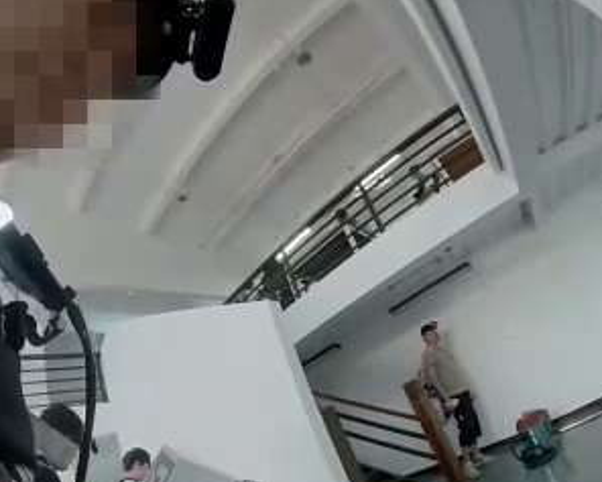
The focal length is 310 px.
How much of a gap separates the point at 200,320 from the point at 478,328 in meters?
2.982

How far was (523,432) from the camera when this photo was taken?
78.07 inches

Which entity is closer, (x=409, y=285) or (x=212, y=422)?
(x=212, y=422)

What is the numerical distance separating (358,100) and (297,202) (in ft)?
7.243

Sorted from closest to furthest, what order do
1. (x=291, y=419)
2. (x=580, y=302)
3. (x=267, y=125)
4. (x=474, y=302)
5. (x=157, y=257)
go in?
1. (x=291, y=419)
2. (x=580, y=302)
3. (x=474, y=302)
4. (x=267, y=125)
5. (x=157, y=257)

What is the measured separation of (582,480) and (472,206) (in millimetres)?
2522

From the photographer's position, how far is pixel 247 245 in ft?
23.268

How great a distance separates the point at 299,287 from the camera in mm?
4125

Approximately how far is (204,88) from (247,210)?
7.908 ft

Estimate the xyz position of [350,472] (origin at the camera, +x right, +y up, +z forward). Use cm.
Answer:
(19.9, -132.3, 145.6)

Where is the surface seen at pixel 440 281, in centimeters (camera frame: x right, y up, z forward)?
(161.2, -42.6, 338.3)

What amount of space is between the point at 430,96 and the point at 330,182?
2352mm

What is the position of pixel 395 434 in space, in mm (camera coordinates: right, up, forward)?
(1022, -2314, 3110)

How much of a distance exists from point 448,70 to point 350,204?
2.177m

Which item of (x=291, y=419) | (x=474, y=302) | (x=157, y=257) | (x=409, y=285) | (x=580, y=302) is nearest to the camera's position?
(x=291, y=419)

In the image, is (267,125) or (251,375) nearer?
(251,375)

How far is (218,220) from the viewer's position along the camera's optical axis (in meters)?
6.897

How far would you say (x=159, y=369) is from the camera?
274.3cm

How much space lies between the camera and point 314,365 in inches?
177.90

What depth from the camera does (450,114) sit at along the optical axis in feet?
10.282

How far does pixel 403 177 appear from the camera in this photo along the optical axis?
3.392 m

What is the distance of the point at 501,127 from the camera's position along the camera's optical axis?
5.707ft

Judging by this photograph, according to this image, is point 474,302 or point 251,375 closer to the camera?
point 251,375
